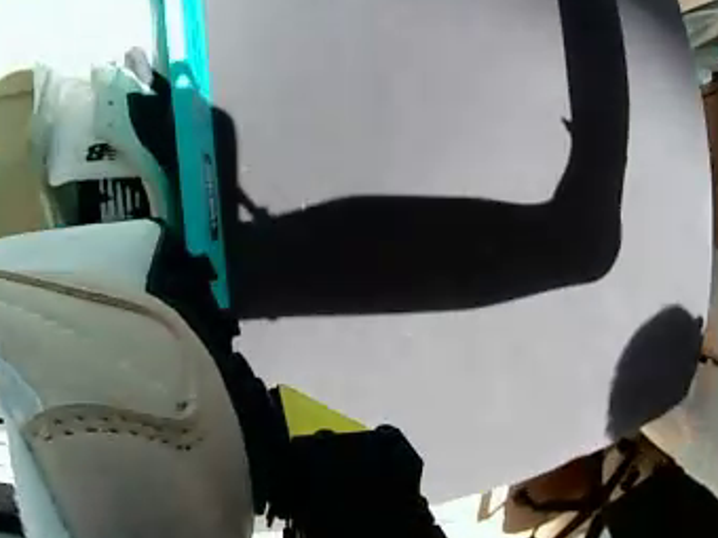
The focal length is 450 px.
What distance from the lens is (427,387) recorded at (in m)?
0.406

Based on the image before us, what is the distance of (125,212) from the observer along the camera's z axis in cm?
27.1

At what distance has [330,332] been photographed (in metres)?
0.373

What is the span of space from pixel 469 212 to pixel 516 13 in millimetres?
204

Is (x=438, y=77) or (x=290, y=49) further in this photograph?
(x=438, y=77)

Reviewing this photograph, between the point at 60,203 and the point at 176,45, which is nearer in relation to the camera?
the point at 176,45

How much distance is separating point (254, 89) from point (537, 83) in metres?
0.272

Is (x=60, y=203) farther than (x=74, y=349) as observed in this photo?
Yes

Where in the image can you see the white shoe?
(53, 397)

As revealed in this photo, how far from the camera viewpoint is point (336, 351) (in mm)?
378

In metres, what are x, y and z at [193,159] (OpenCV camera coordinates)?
(-0.078, -0.052, 0.197)

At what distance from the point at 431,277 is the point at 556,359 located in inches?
7.28

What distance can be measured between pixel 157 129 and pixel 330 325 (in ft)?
0.686

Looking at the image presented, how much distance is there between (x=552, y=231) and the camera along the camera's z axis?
1.356ft

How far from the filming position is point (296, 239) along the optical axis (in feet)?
1.160

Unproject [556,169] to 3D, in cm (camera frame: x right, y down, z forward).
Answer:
(20.0, -8.9, 40.5)

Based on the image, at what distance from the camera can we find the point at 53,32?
26.8 centimetres

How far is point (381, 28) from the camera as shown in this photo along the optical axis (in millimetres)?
343
